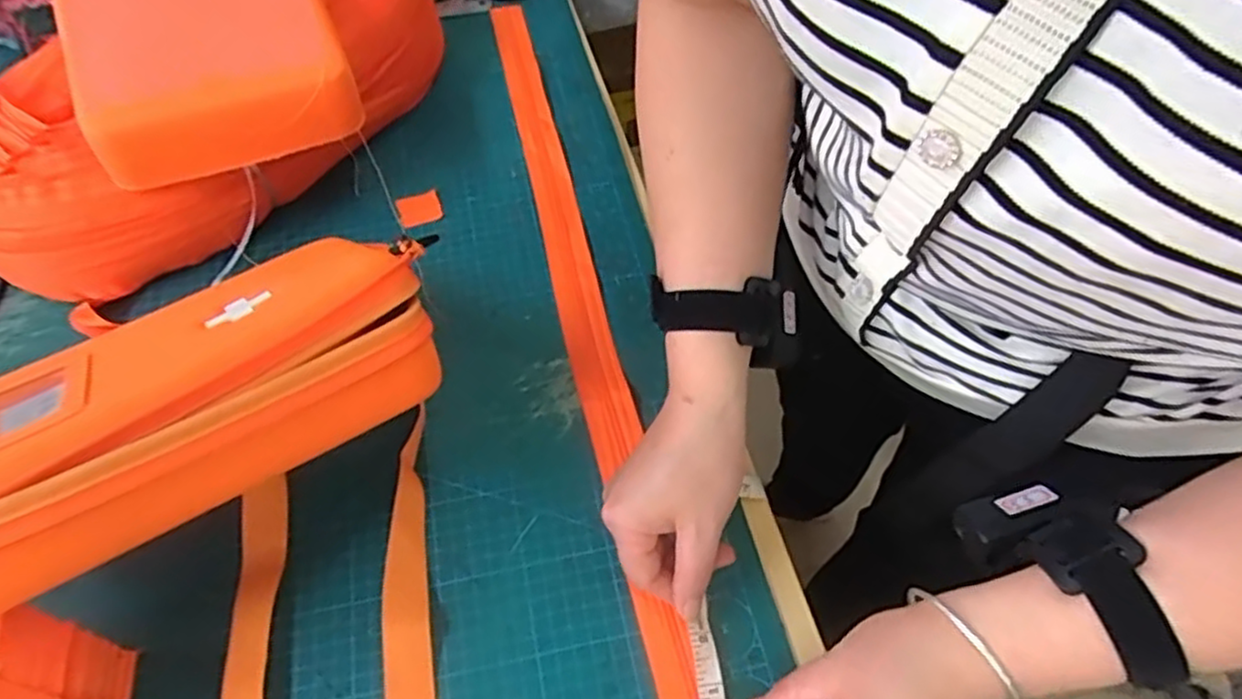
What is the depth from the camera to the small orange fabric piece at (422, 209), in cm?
58.2
